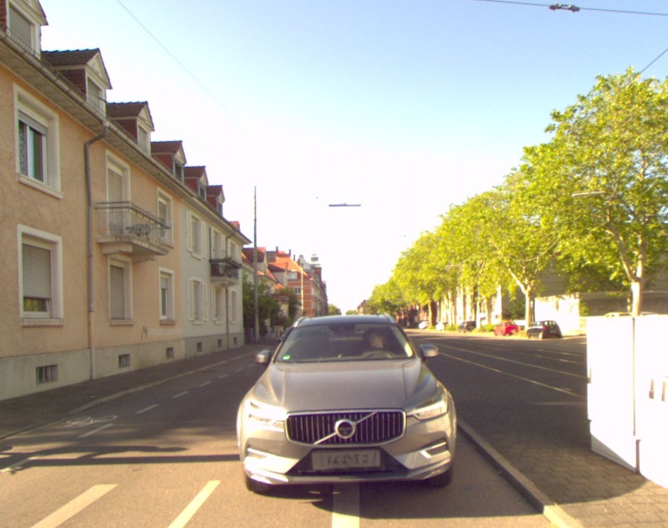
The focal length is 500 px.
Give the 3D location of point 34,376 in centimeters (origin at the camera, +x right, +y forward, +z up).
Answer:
(-697, 1137, -265)

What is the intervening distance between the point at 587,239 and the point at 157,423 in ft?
101

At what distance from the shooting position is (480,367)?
1532cm

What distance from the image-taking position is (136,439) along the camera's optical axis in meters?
7.45

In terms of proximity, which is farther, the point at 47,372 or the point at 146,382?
the point at 146,382

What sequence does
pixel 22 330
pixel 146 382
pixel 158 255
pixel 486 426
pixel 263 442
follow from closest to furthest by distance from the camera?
1. pixel 263 442
2. pixel 486 426
3. pixel 22 330
4. pixel 146 382
5. pixel 158 255

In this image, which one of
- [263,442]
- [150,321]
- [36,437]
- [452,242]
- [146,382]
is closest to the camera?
[263,442]

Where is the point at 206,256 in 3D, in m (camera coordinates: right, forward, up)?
(-6.60, 26.14, 0.28)

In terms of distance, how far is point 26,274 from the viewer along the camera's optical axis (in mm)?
11839

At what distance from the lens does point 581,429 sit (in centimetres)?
669

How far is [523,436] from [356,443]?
12.3 ft

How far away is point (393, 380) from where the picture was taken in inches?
188

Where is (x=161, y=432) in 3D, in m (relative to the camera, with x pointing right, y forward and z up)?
(-2.84, 7.92, -2.78)

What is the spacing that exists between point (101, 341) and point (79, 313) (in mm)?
1414

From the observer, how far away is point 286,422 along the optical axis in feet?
12.3

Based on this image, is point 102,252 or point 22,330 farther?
point 102,252

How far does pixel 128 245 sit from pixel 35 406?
5.91 meters

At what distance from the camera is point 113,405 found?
10721 millimetres

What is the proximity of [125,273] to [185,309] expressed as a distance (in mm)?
5718

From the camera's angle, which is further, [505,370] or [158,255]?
[158,255]

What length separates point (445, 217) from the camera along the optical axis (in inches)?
2451

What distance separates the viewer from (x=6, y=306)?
35.1 feet

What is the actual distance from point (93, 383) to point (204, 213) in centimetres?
1326
